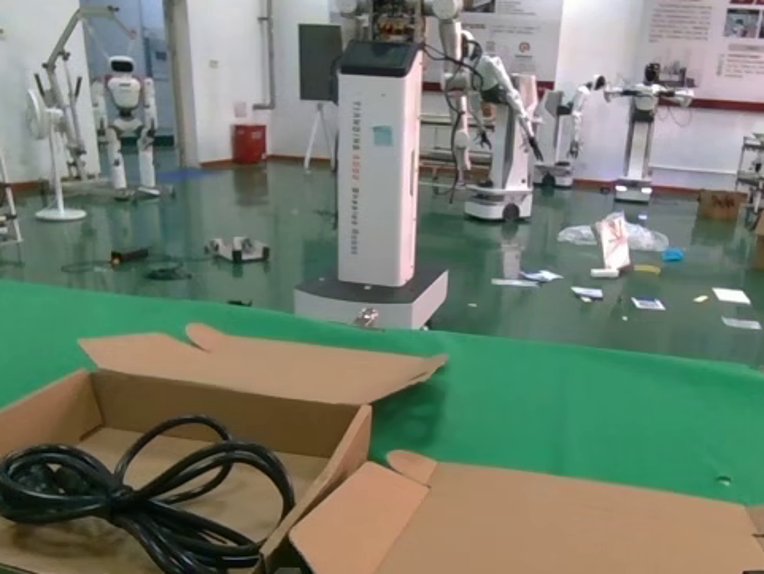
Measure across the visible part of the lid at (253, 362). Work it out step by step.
True size ≈ 30.6 cm
Edges: (81, 340), (414, 383)
Size in pixels = √((414 − 81)² + (383 − 340)²) = 336 px
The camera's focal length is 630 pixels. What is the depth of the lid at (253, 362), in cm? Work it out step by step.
Distance = focal length × true size ÷ size in pixels = 630 × 30.6 ÷ 336 = 57.4 cm
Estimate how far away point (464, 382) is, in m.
0.668
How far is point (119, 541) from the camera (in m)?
0.400
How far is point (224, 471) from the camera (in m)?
0.458
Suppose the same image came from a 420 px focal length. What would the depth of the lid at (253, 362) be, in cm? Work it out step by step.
Distance = focal length × true size ÷ size in pixels = 420 × 30.6 ÷ 336 = 38.2 cm
